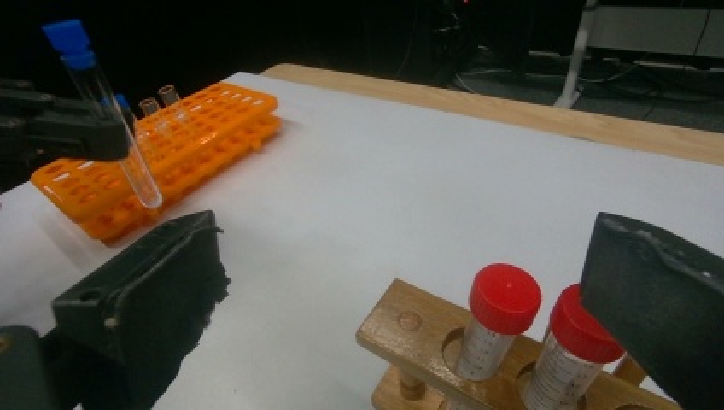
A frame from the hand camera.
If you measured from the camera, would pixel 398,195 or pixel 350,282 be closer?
pixel 350,282

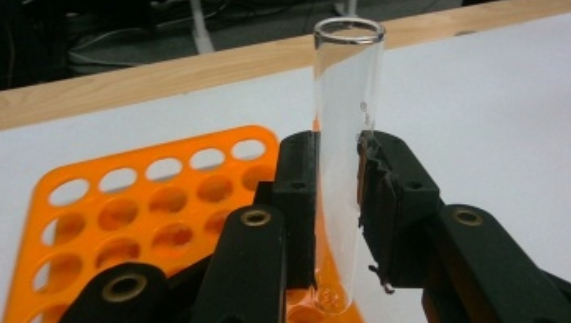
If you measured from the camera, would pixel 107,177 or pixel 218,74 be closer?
pixel 107,177

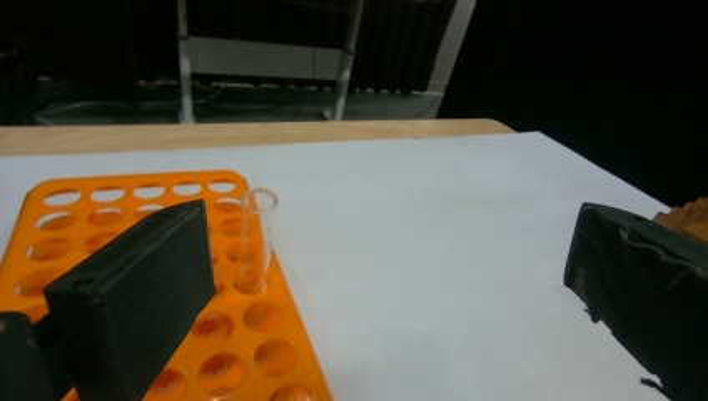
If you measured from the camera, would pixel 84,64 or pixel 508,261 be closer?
pixel 508,261

